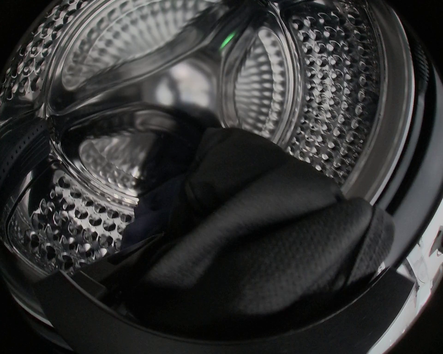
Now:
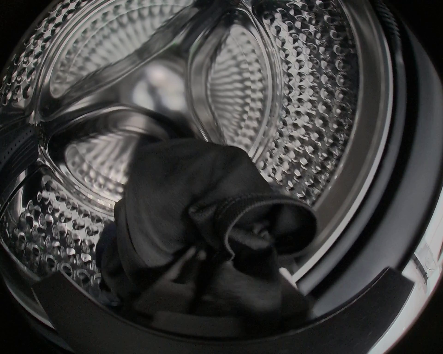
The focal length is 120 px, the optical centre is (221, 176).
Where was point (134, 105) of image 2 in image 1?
[157, 103]
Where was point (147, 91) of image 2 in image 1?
[170, 90]
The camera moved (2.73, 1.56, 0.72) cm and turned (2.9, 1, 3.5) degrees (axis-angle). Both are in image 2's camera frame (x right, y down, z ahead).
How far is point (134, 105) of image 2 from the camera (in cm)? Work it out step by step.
Match in image 1: (157, 103)
Lens distortion: too large to triangulate
Depth ≈ 13.9 cm
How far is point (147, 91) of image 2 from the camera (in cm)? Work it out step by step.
Match in image 1: (170, 90)
Lens distortion: too large to triangulate
Depth ≈ 13.5 cm
